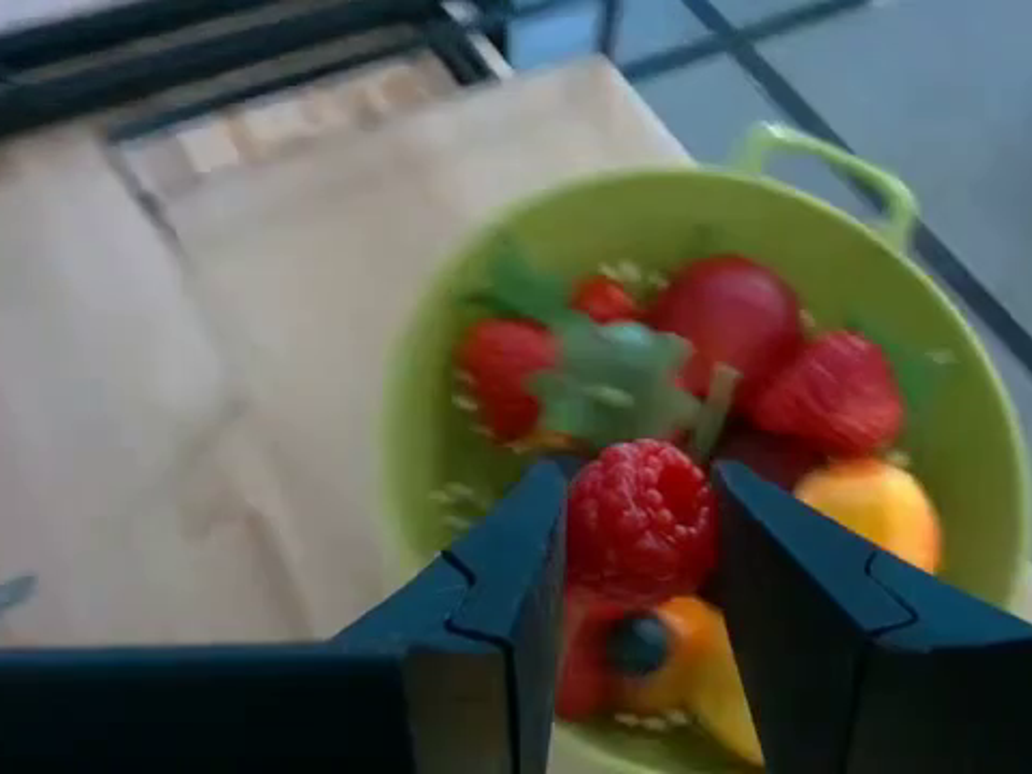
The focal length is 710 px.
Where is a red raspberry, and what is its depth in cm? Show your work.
Position in the image: (643, 527)
Endpoints: (641, 441), (641, 605)
Span in the image = 605 - 441 = 164 px
Real span ≈ 2.3 cm
Depth = focal length × real span / span in the image = 710 × 2.3 / 164 = 10.0 cm
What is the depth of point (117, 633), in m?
0.321
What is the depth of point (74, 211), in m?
0.417
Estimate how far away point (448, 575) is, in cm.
7.1
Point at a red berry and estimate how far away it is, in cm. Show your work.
Position in the image: (830, 405)
Endpoints: (793, 362), (879, 448)
Span in the image = √((879 - 793)² + (448 - 362)²) = 122 px
Real span ≈ 2.9 cm
Depth = focal length × real span / span in the image = 710 × 2.9 / 122 = 16.9 cm
